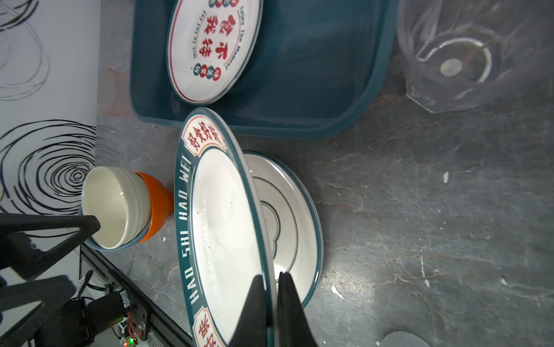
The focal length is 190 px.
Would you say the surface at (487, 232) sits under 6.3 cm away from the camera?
no
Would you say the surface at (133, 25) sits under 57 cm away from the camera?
yes
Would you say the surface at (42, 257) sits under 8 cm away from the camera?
no
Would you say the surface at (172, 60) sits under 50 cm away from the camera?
yes
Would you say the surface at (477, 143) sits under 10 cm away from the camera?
no
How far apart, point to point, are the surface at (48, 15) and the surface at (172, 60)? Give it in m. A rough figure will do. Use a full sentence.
The surface at (48, 15) and the surface at (172, 60) are 0.49 m apart.
